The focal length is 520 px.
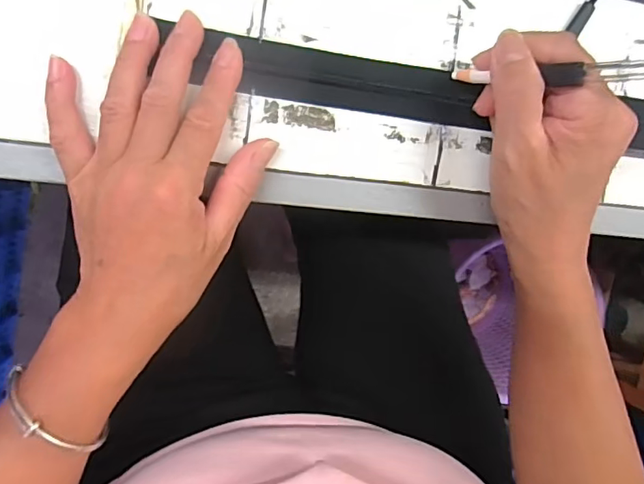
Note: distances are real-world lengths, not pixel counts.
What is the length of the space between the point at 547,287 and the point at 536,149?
0.081 m

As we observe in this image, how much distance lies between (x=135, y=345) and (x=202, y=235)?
0.224 ft

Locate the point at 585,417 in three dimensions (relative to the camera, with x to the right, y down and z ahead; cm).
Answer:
(16.0, 10.5, 33.0)

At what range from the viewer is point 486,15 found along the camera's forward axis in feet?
0.993

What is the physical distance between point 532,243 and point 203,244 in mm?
174

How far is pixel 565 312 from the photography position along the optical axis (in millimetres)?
297

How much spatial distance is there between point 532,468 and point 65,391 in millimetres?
292

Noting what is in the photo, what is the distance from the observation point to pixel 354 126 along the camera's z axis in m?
0.303

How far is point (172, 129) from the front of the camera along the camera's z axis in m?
0.264

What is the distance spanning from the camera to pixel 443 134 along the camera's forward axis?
0.312m

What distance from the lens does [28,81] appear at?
27.2 cm

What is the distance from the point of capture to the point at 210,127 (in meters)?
0.265

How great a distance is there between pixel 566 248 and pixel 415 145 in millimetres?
100

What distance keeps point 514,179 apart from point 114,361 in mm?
226

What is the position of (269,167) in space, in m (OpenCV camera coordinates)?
(-0.030, -0.043, 0.294)

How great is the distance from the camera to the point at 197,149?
0.860ft

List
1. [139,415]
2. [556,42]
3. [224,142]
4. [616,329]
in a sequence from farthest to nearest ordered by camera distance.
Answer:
[616,329]
[139,415]
[224,142]
[556,42]

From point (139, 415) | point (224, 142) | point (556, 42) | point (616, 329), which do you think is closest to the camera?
point (556, 42)

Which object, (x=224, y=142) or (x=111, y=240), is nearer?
(x=111, y=240)

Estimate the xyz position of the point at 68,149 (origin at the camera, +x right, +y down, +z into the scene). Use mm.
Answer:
(-130, -48, 264)

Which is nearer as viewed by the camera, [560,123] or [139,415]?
[560,123]

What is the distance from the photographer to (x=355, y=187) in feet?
1.047

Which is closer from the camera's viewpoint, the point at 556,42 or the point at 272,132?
the point at 556,42
